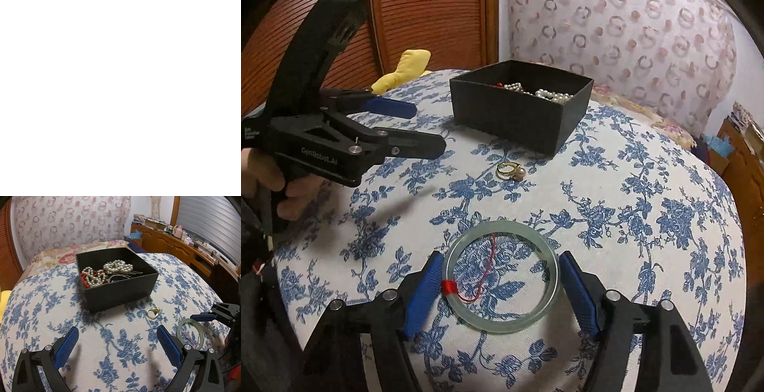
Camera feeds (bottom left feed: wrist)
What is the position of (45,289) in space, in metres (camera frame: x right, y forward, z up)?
(-0.182, 0.190, 0.014)

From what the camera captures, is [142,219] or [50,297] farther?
[142,219]

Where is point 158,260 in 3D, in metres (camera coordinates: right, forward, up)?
(0.143, 0.341, 0.130)

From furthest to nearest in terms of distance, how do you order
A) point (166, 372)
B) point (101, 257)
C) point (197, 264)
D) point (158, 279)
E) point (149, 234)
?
point (149, 234)
point (197, 264)
point (158, 279)
point (101, 257)
point (166, 372)

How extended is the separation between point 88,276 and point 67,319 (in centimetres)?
10.0

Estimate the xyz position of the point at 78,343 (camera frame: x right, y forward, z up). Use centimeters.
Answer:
(-6.1, 12.2, -7.2)

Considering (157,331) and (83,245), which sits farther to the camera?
(83,245)

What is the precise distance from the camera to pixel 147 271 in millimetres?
187

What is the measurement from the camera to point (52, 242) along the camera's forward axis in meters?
1.35

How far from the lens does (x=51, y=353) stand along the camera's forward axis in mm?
54

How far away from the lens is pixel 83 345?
4.79 inches

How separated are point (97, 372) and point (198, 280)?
15.97 inches

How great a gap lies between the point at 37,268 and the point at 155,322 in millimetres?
1065

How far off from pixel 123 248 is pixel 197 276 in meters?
0.32

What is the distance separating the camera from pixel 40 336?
0.12 m

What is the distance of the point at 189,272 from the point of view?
0.31m

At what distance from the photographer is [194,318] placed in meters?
0.16

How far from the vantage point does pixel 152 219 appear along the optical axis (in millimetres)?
1315

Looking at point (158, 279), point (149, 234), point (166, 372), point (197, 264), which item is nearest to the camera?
point (166, 372)

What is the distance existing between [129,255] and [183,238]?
5.104 ft

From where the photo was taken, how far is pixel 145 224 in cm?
152.7

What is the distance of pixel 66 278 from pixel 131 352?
22.1 cm

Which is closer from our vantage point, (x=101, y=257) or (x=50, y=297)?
(x=50, y=297)
